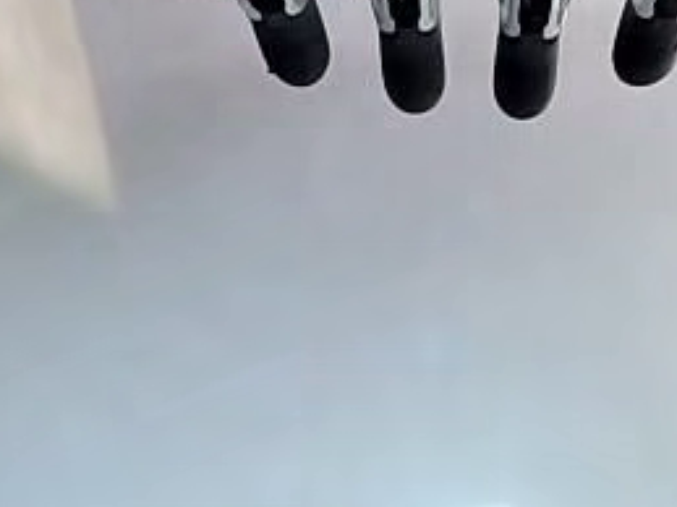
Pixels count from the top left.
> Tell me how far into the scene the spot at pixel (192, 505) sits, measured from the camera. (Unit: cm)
133.9 centimetres from the camera.
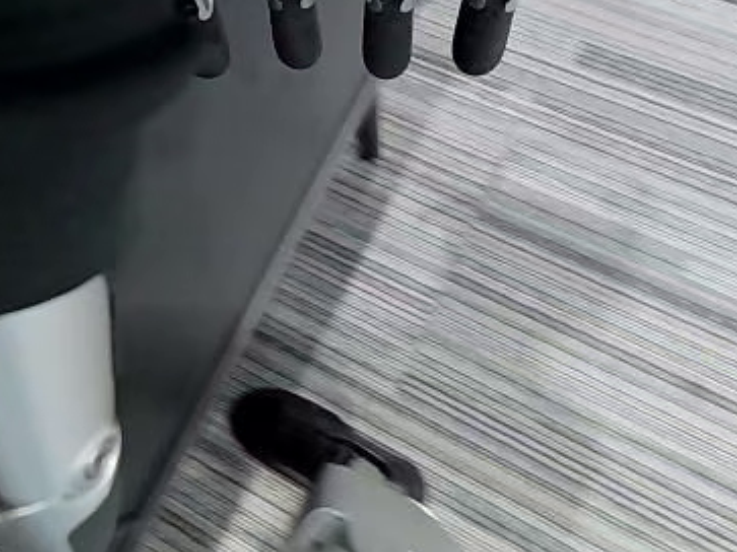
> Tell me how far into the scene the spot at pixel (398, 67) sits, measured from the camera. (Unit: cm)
20.6 centimetres from the camera.
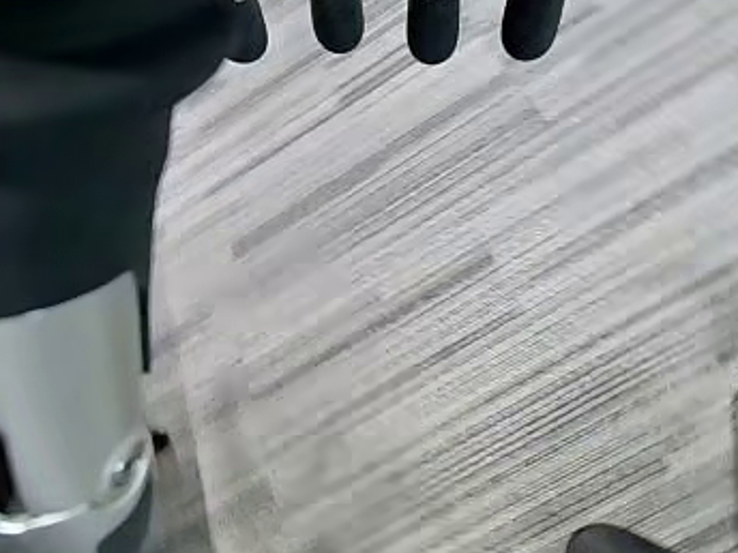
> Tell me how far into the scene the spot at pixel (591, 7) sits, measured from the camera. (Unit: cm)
78.7 centimetres from the camera.
